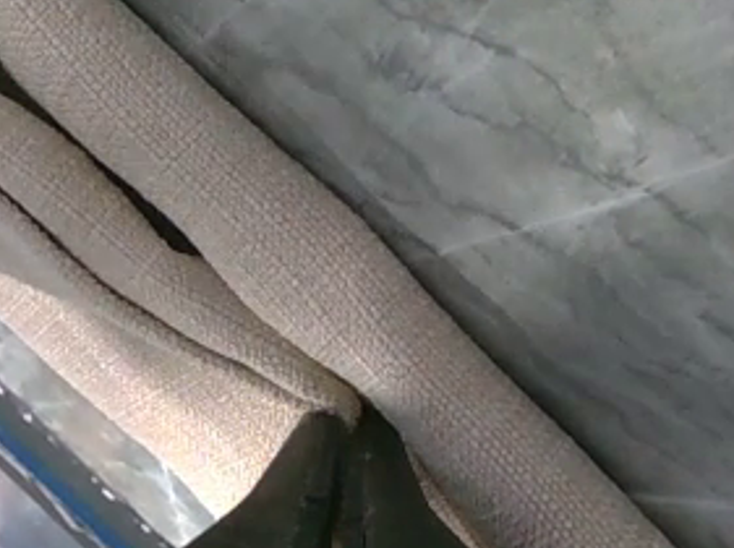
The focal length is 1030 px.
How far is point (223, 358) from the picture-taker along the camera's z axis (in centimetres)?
14.7

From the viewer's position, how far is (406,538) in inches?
3.71

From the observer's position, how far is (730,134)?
7.9cm

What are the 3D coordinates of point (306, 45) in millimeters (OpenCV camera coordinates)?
(-6, -24, 108)

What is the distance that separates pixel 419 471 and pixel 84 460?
9.18 inches

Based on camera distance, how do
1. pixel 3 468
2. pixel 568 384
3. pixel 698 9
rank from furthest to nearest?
pixel 3 468 → pixel 568 384 → pixel 698 9

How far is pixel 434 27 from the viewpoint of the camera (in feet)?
0.308

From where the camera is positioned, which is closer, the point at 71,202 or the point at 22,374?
the point at 71,202

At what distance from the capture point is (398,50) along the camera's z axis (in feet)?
0.325

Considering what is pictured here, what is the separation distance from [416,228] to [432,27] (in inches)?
1.14

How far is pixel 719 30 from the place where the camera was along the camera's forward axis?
0.074 metres

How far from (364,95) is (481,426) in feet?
0.137

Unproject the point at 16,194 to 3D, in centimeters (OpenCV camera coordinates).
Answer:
(-4.7, -1.1, 13.9)

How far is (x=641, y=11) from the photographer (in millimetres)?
78

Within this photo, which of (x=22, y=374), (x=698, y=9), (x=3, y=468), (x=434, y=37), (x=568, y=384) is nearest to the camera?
(x=698, y=9)

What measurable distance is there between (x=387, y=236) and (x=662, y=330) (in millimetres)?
36

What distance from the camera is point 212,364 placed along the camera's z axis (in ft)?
0.483

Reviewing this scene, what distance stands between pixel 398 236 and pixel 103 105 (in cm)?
3.9

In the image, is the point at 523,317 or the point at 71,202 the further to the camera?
the point at 71,202

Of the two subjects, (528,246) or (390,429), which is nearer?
(528,246)

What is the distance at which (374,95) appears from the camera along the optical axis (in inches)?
4.17

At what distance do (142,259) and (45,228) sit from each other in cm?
1.7

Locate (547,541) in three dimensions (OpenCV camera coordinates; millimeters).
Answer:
(22, 32, 122)
